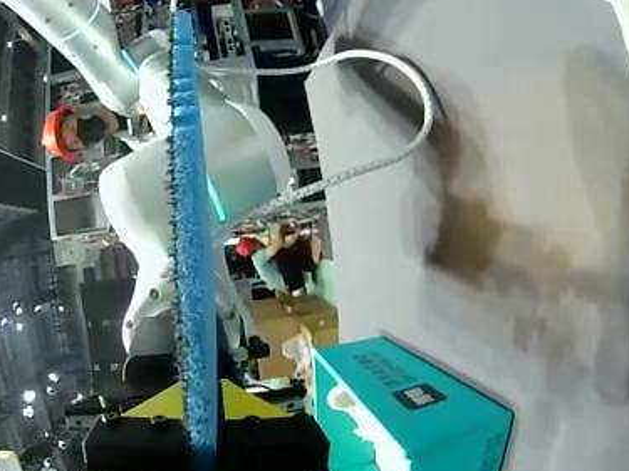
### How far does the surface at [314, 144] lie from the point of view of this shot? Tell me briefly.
2.38m, roughly.

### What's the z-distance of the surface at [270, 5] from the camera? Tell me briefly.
Looks like 2.28m.

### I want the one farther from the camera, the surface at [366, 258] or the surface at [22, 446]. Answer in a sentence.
I'd go with the surface at [22, 446].

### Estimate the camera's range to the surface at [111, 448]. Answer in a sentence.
Its depth is about 0.06m.

